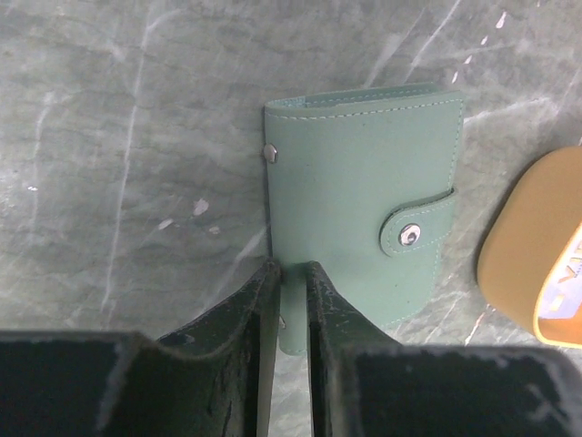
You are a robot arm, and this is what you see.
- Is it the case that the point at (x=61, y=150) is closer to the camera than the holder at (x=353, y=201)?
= Yes.
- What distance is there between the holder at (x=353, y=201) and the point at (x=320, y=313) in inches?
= 2.2
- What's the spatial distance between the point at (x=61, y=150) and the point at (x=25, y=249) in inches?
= 1.3
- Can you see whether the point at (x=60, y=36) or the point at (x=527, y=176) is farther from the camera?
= point at (x=527, y=176)
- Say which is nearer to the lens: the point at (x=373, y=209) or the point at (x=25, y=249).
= point at (x=25, y=249)
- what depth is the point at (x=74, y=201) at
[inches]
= 4.8
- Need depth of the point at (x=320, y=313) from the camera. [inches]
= 3.6
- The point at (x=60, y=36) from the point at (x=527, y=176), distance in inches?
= 8.0
